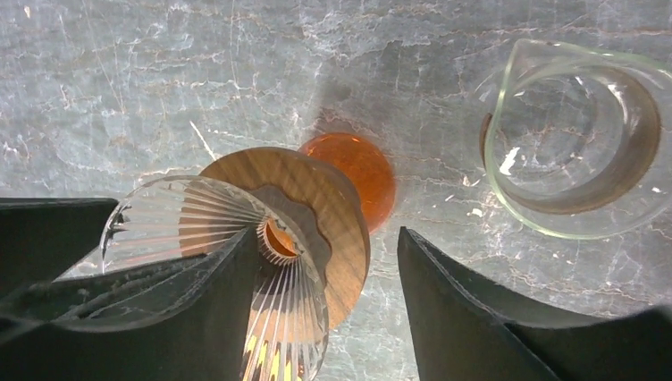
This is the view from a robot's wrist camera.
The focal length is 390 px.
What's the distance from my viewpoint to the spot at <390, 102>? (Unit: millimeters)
Around 292mm.

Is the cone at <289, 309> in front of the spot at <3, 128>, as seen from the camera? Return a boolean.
True

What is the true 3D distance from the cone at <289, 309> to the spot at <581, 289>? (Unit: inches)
Around 8.9in.

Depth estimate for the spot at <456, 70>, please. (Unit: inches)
Around 10.8in.

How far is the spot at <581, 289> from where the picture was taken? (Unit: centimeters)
Around 28.6cm.

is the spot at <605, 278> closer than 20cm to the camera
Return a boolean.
False

